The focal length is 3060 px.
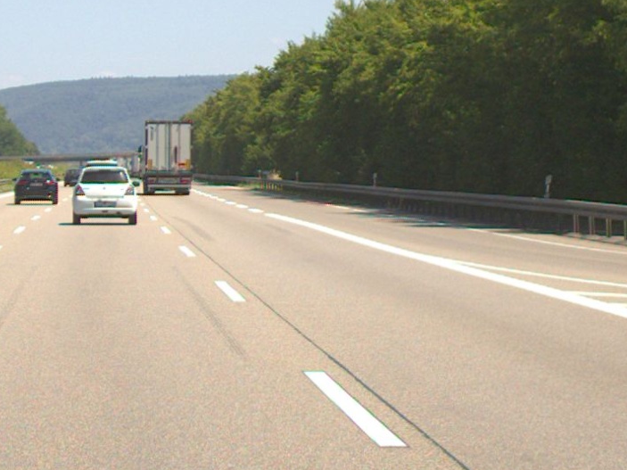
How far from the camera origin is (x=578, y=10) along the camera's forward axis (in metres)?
79.0

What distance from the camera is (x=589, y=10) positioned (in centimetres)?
7649

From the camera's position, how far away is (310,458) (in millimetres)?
15955

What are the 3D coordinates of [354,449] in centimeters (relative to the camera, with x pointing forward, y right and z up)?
(1637, 22, -114)

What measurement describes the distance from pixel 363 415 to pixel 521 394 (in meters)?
1.96

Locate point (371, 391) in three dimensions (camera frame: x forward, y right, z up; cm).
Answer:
(2055, 38, -105)

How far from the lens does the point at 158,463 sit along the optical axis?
51.2 feet

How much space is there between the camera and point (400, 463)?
15.7m

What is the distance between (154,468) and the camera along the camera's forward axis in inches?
602

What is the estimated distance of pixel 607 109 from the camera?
79187 mm

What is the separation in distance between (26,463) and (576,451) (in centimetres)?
303

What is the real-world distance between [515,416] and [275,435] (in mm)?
1907

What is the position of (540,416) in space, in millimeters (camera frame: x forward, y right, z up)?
(18478, 1355, -1086)

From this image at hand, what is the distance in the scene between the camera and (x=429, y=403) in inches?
773

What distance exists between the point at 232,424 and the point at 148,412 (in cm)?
104

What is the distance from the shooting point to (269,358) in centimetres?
2427
